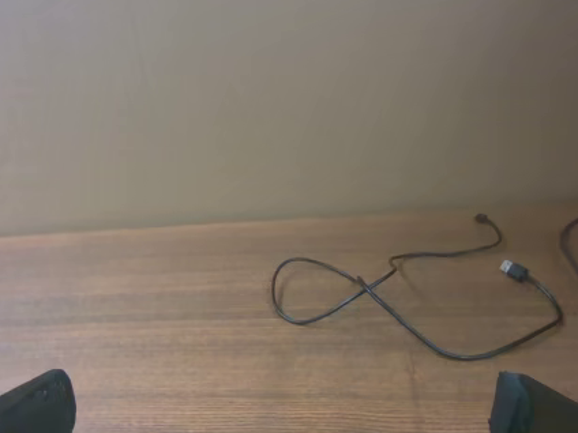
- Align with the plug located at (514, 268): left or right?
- From what I can see, right.
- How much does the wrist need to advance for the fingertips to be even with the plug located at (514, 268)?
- About 32.3 cm.
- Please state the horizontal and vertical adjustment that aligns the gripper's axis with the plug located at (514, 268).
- Go 22.7 cm right and 15.0 cm down.
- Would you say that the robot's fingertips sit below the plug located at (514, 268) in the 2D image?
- Yes.
